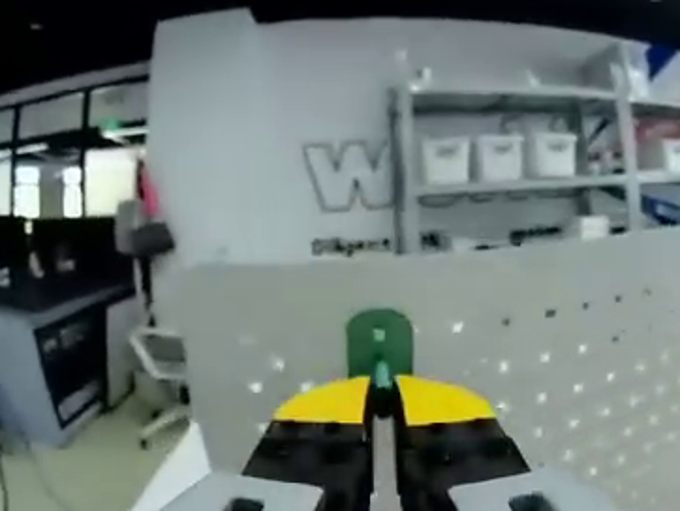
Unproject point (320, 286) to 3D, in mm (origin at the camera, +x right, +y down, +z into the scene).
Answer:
(-10, 15, 192)

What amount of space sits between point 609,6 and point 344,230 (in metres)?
2.657

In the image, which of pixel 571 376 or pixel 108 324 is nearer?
pixel 571 376

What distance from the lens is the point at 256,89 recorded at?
2462 millimetres

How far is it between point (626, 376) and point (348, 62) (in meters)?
2.741

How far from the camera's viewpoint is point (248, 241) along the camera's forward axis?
8.391 feet

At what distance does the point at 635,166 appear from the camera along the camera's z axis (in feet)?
6.612

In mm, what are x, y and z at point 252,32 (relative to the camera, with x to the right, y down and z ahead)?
(-650, -1532, 2452)

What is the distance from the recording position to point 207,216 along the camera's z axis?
8.265 feet

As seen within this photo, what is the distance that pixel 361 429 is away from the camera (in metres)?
0.080

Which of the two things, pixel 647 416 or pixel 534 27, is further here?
pixel 534 27

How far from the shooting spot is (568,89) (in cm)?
203.7

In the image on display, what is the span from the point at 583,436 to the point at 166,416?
2.162m

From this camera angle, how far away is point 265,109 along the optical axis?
100.88 inches

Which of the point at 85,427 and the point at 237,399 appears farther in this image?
the point at 85,427

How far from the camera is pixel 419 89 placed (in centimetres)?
198.2

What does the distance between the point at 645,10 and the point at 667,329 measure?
3.406 metres

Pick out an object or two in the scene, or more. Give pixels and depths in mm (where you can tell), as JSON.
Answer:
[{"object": "small green hook", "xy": [378, 339], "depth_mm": 146}, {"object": "white perforated mounting plate", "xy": [596, 361], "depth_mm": 199}, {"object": "dark desk", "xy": [32, 314]}]
